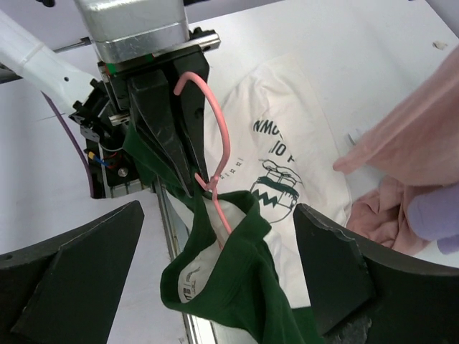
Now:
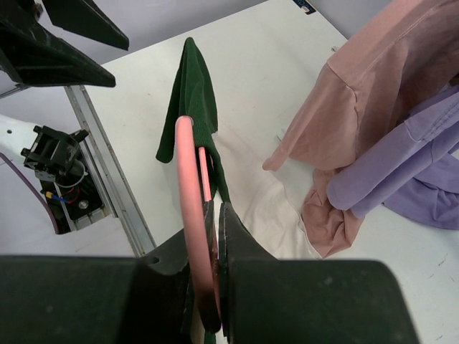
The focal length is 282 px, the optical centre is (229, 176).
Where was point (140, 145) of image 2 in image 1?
hidden
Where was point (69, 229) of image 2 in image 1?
[104, 195]
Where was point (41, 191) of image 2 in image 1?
[84, 150]
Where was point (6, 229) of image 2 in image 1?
[45, 182]
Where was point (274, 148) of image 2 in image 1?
[342, 149]
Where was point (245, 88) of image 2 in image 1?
[319, 75]
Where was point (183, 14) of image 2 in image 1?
out of view
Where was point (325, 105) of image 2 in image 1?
[449, 97]
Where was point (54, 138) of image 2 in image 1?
[105, 96]
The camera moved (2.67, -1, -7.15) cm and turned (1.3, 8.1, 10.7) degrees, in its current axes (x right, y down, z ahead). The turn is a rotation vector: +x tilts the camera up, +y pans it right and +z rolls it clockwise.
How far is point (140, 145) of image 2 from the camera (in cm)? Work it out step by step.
In image 1: hidden, so can't triangulate
Depth by eye ≈ 64.9 cm
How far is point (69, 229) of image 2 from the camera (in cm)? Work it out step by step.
In image 1: (104, 195)
Lens distortion: small
With the camera's turn undone = (104, 195) rotated by (-1.3, -8.1, -10.7) degrees = (60, 232)
Shift in x = 60 - 69 = -9 px, too small to triangulate
Depth by eye ≈ 56.7 cm
